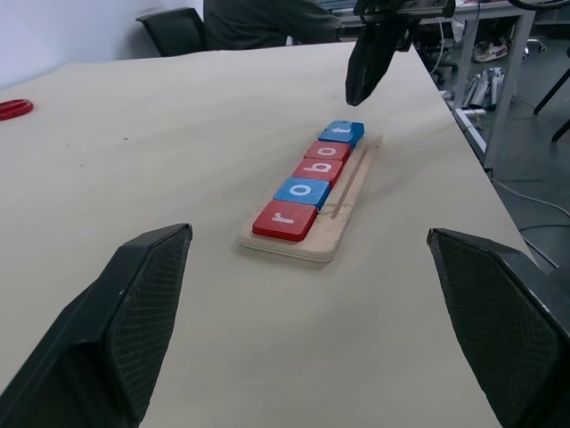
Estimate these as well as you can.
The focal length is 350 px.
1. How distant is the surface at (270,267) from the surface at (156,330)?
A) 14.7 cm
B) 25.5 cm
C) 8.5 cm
A
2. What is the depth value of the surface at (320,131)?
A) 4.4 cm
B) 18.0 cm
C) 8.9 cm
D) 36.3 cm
D
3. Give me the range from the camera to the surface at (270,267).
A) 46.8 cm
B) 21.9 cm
B
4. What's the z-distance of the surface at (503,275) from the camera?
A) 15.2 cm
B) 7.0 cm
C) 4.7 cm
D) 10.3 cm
B
